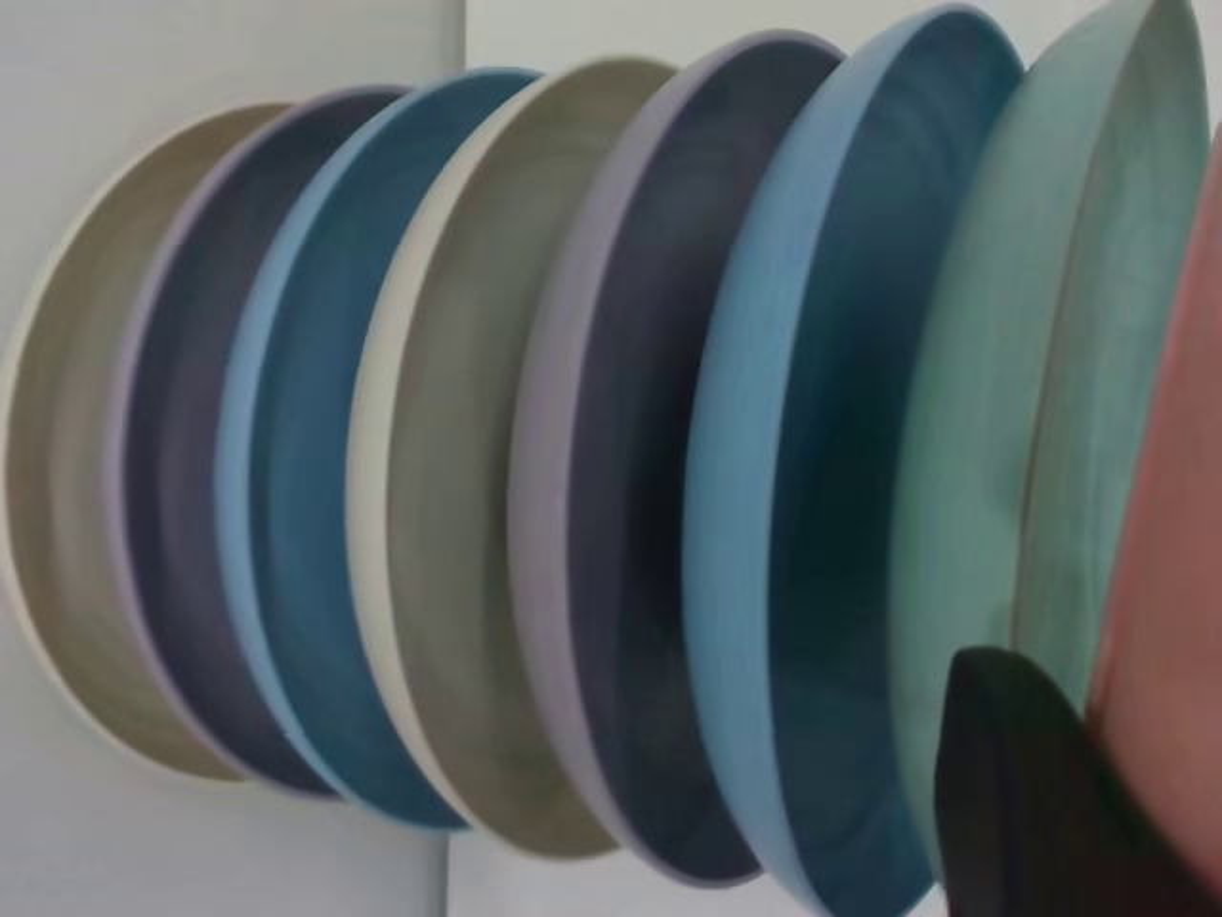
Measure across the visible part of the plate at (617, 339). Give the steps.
Real size: about 15.2 cm
Edges: (616, 838), (695, 63)
Size in the image = sqrt((695 - 616)^2 + (838 - 63)^2) = 779 px
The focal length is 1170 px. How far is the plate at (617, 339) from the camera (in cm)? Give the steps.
Distance from the camera = focal length * real size / size in the image = 1170 * 15.2 / 779 = 22.8 cm
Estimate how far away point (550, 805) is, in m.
0.27
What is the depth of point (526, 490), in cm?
21.2
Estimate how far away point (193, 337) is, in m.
0.28
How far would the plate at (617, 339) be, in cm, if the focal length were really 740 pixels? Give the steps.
Distance from the camera = focal length * real size / size in the image = 740 * 15.2 / 779 = 14.4 cm
